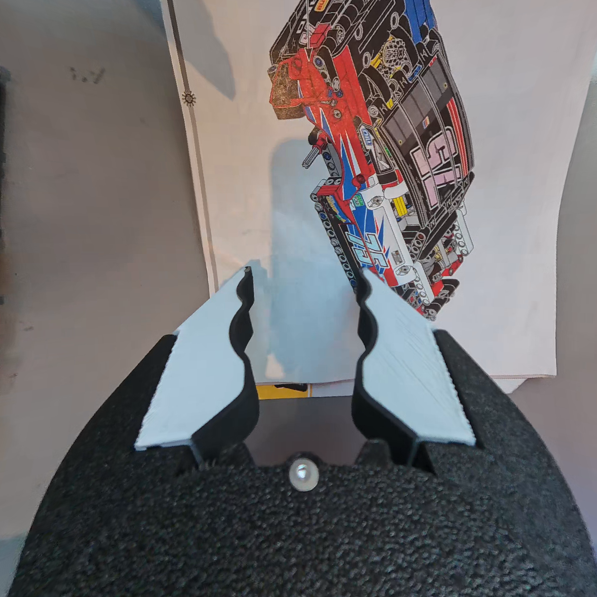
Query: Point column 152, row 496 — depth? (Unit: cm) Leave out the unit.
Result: 4.9
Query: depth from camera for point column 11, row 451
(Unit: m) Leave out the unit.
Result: 0.174
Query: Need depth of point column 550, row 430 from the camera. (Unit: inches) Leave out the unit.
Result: 6.4
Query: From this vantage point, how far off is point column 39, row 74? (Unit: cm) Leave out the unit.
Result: 14.3
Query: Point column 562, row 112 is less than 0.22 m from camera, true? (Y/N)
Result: Y.
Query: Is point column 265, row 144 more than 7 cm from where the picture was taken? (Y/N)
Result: Y.
